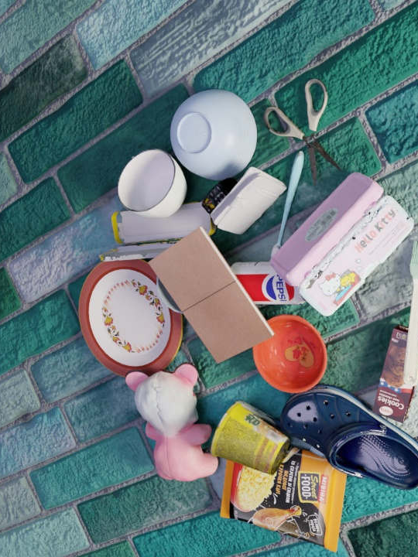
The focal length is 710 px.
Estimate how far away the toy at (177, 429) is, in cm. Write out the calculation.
Endpoints: (160, 371), (187, 481)
True span ≈ 20.3 cm
Span in pixels = √((187 − 160)² + (481 − 371)²) = 113 px
Distance from the camera = focal length × true span ÷ span in pixels = 710 × 20.3 ÷ 113 = 127.5 cm
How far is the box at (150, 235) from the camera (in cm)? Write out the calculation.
Endpoints: (100, 257), (216, 227)
True span ≈ 20.7 cm
Span in pixels = √((216 − 100)² + (257 − 227)²) = 120 px
Distance from the camera = focal length × true span ÷ span in pixels = 710 × 20.7 ÷ 120 = 122.5 cm
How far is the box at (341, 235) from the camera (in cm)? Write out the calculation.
Endpoints: (392, 196), (299, 291)
True span ≈ 20.2 cm
Span in pixels = √((392 − 299)² + (291 − 196)²) = 133 px
Distance from the camera = focal length × true span ÷ span in pixels = 710 × 20.2 ÷ 133 = 107.8 cm
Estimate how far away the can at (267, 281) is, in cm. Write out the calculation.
Endpoints: (231, 266), (304, 302)
True span ≈ 13.2 cm
Span in pixels = √((304 − 231)² + (302 − 266)²) = 81 px
Distance from the camera = focal length × true span ÷ span in pixels = 710 × 13.2 ÷ 81 = 115.7 cm
